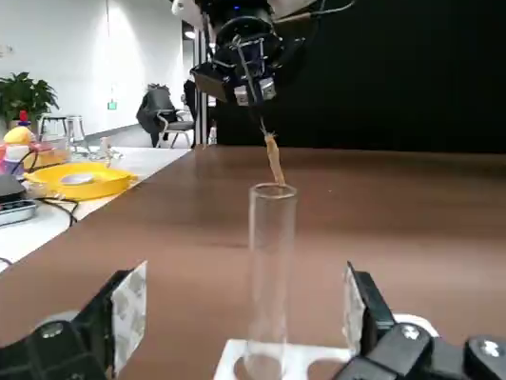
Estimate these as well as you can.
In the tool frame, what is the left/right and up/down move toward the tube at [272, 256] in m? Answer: 0.011 to the right and 0.011 up
